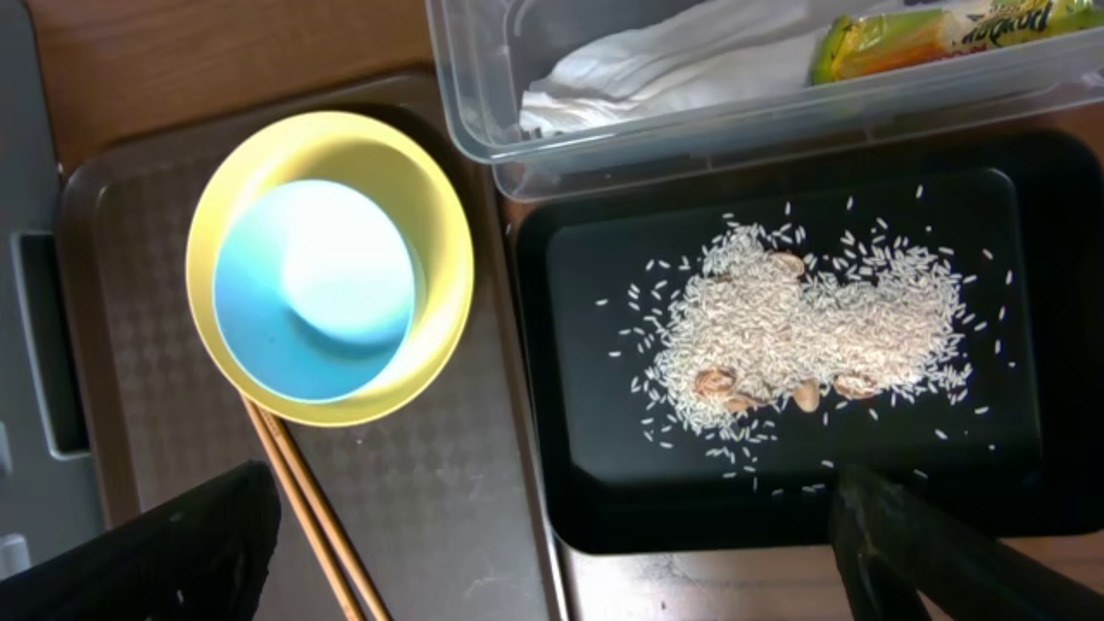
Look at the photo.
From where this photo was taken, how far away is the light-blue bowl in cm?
35.0 cm

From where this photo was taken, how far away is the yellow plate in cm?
33.9 cm

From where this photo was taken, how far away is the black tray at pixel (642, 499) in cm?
32.6 cm

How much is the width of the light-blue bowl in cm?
11.8 cm

